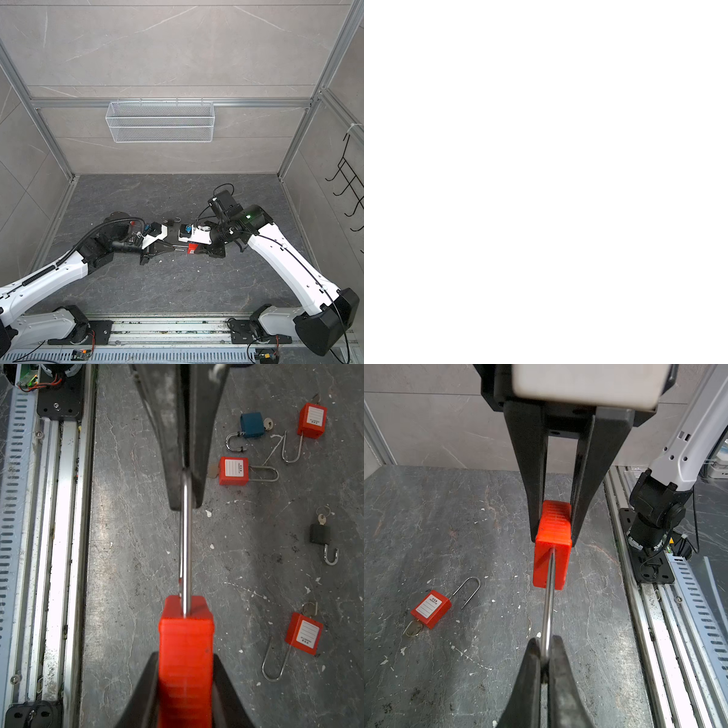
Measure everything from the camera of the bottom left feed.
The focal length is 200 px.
Determine whether the red padlock at [185, 631] is positioned farther from the camera than the metal rail at [57, 553].
Answer: No.
Guess how far the point at [108, 465] is from the lens. In cm, please. A rough figure will do.
Answer: I'd estimate 34 centimetres.
How far away from the viewer does the long steel shackle at [185, 553] sit, in cm? A rough figure will do.
Answer: Depth: 8 centimetres.
Need depth of the point at [351, 520] from the camera. In cm, please. A rough figure will do.
Answer: The camera is 35 centimetres from the point at [351, 520].
Tell me how far it is between the metal rail at [57, 553] and the long steel shackle at [185, 553]. In cm, please. A rough figure will do.
Answer: 31 centimetres
What depth would a depth sensor at the camera report for the point at [61, 617], in cm? A rough figure will do.
Answer: I'd estimate 31 centimetres.
